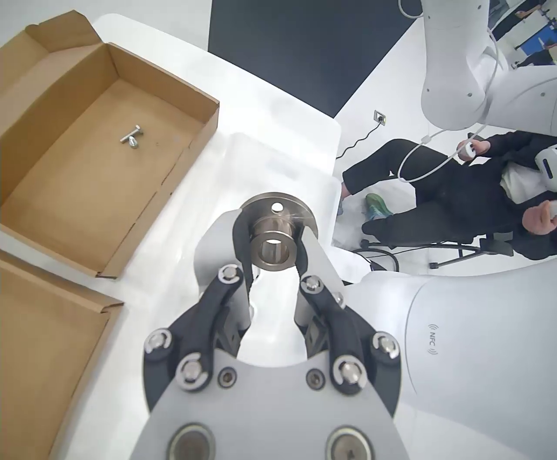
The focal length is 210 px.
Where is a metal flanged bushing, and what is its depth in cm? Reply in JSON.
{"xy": [277, 218], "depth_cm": 11.8}
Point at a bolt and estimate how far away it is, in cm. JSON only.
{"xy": [350, 373], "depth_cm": 5.7}
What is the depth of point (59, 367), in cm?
24.8
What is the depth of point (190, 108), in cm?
37.0
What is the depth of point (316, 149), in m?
0.472
